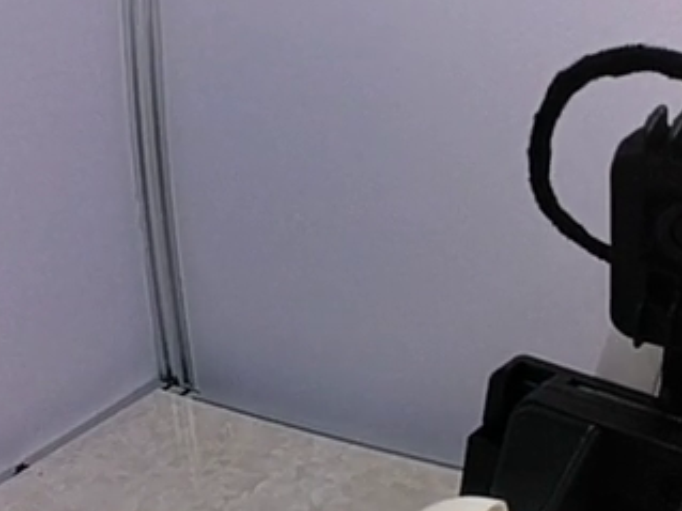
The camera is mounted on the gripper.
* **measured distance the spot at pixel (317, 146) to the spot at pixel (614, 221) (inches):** 25
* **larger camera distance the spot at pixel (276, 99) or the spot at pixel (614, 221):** spot at pixel (276, 99)
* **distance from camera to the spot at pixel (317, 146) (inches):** 30
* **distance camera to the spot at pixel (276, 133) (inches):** 30
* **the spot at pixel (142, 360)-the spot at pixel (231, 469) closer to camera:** spot at pixel (231, 469)
